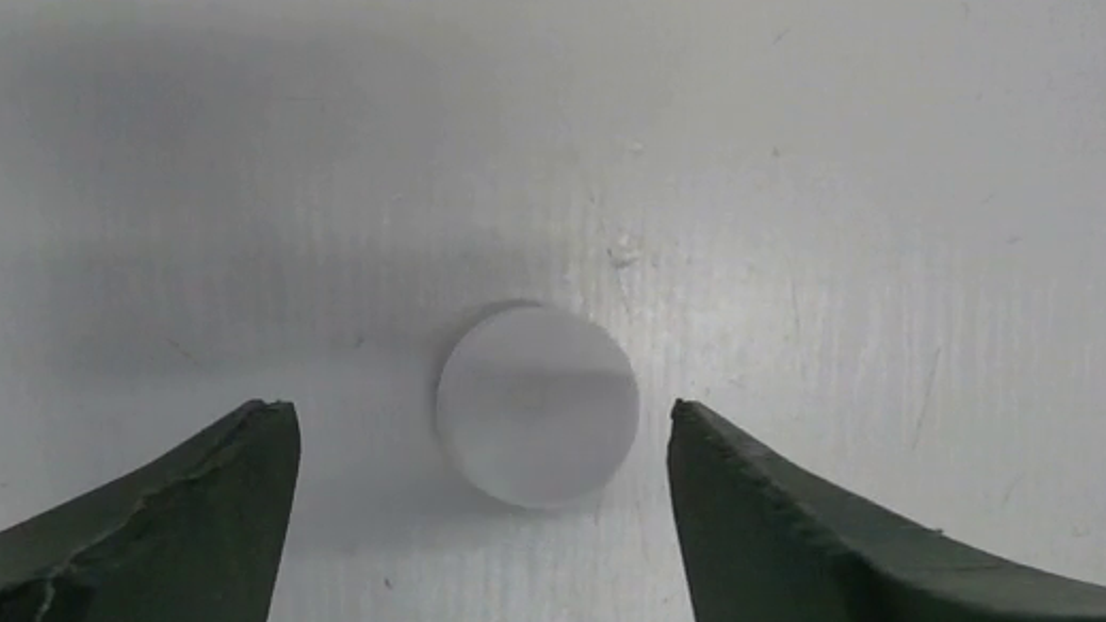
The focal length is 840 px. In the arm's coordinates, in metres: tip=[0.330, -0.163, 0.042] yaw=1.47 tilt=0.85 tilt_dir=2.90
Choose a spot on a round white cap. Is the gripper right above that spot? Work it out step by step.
Round white cap: at (538, 403)
Spot straight below the gripper: (461, 400)
Error right in the picture: about 0.016 m
Error up in the picture: about -0.001 m
Picture right, in the arm's axes = (cos(yaw), sin(yaw)) = (cos(1.47), sin(1.47)) = (0.101, 0.995)
Picture up, in the arm's axes = (-sin(yaw), cos(yaw)) = (-0.995, 0.101)
Move = error right * picture right + error up * picture up = 0.016 * (0.101, 0.995) + (-0.001) * (-0.995, 0.101) = (0.003, 0.016) m
New position = tip + move = (0.330, -0.163) + (0.003, 0.016) = (0.333, -0.147) m
Length of the move = sqrt(0.003^2 + 0.016^2) = 0.016 m
Lined up (within 0.02 m)? 0.016 < 0.02, so yes
